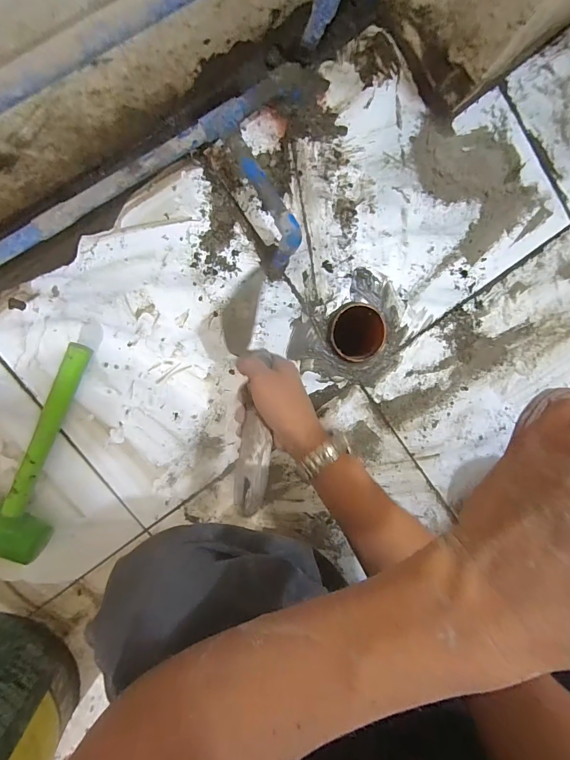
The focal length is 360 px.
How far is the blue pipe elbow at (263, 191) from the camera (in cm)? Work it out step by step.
Endpoints: (235, 131), (285, 268)
Actual span ≈ 19.5 cm
Span in pixels = √((285 - 235)² + (268 - 131)²) = 146 px
Distance from the camera = focal length · actual span / span in pixels = 360 · 19.5 / 146 = 48.1 cm
